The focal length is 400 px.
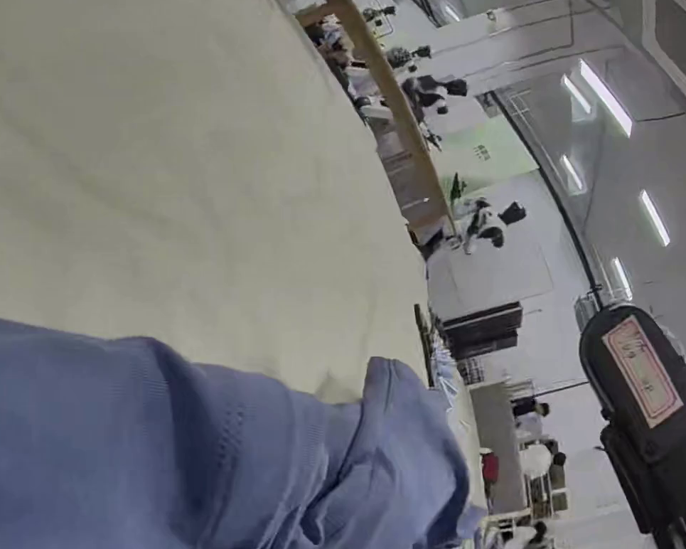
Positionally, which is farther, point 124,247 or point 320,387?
point 320,387

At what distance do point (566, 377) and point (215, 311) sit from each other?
8266 millimetres

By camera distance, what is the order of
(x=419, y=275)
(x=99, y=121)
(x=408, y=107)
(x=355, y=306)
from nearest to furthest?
1. (x=99, y=121)
2. (x=355, y=306)
3. (x=419, y=275)
4. (x=408, y=107)

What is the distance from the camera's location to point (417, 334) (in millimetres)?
618

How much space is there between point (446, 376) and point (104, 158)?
2.442ft

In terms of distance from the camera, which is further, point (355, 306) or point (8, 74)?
point (355, 306)

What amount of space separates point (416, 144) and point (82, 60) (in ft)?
6.04

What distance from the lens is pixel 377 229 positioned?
569 mm

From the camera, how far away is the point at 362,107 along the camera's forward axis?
4290 mm

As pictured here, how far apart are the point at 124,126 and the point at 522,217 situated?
4425 mm

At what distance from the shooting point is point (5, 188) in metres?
0.08

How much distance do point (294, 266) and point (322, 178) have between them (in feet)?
0.54

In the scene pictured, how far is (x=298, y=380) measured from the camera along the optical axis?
19.2 centimetres

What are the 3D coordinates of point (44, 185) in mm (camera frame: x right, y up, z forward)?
(-77, 29, 89)

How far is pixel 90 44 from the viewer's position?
0.13 meters

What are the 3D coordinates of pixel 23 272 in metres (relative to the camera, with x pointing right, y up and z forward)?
(-0.072, 0.005, 0.074)

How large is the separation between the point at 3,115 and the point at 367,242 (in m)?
0.40

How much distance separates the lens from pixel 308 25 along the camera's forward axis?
19.010ft

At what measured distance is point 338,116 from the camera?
64.5cm

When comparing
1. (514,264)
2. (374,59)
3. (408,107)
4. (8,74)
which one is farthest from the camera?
(514,264)

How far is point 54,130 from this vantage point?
0.10 m

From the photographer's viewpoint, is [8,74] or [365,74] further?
[365,74]

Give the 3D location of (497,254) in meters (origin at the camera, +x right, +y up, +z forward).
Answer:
(1.880, 0.306, 4.848)
